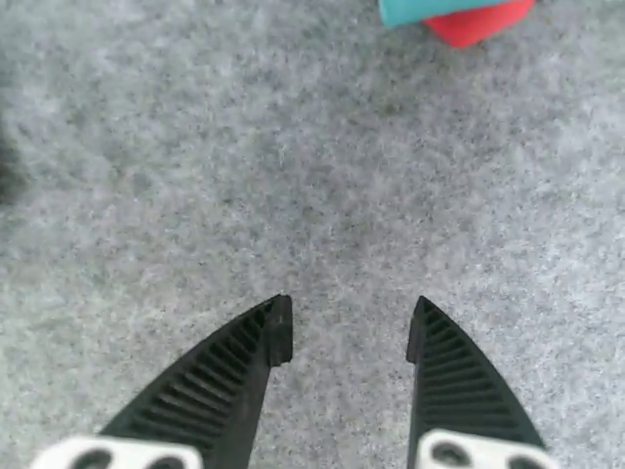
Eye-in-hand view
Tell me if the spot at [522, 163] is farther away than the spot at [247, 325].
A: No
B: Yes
B
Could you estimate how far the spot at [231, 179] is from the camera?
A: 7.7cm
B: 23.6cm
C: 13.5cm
C
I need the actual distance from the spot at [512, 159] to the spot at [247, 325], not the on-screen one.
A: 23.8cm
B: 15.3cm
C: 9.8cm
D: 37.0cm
C
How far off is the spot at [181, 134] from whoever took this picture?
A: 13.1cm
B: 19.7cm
A
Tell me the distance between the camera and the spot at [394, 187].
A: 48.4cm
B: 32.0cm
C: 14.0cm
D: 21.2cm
C
